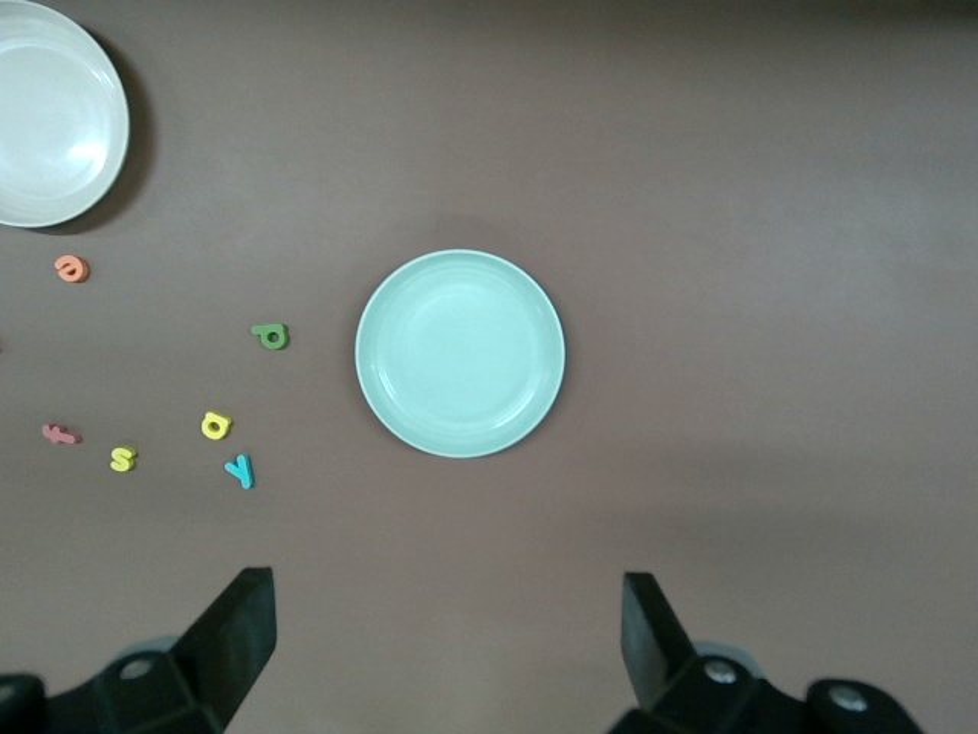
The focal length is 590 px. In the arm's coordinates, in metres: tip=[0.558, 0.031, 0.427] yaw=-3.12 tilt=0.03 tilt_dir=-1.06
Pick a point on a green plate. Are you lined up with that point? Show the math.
Green plate: pixel (462, 354)
Going straight down, the gripper lands at: (483, 390)
Gap right in the image ≈ -0.020 m
Gap up in the image ≈ 0.036 m
Image right, in the arm's axes = (cos(yaw), sin(yaw)) = (cos(-3.12), sin(-3.12)) = (-1.000, -0.022)
Image up, in the arm's axes = (-sin(yaw), cos(yaw)) = (0.022, -1.000)
Move = gap right × image right + gap up × image up = -0.020 × (-1.000, -0.022) + 0.036 × (0.022, -1.000) = (0.021, -0.036) m
Target = tip + move = (0.558, 0.031) + (0.021, -0.036) = (0.579, -0.005) m
Length of the move = √(0.021² + (-0.036)²) = 0.042 m
Lined up (within 0.02 m)? 0.042 ≥ 0.02, so no
